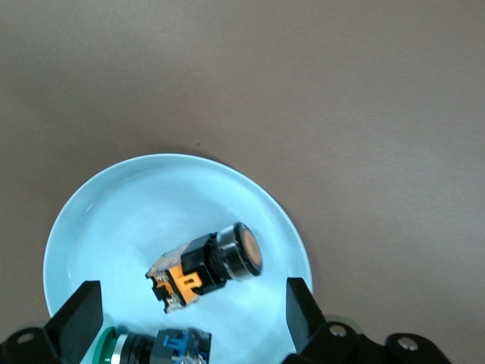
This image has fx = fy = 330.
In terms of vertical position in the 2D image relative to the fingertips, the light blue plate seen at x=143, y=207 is further up.
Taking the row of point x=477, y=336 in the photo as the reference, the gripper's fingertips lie above it.
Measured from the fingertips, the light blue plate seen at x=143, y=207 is 0.090 meters away.
